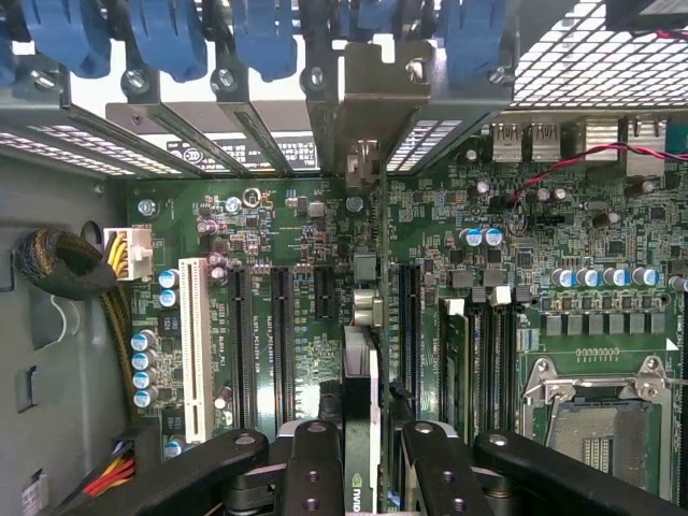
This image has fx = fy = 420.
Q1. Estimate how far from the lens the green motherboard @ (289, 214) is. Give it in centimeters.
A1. 21 cm from the camera.

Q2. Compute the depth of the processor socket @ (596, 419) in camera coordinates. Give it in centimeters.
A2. It's about 21 cm away.

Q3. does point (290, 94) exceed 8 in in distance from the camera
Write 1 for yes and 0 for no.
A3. 0

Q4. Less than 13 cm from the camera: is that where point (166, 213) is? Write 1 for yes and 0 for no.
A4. 0

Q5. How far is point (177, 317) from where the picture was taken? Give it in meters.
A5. Somewhere near 0.20 m.

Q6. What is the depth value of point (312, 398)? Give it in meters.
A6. That's 0.21 m.

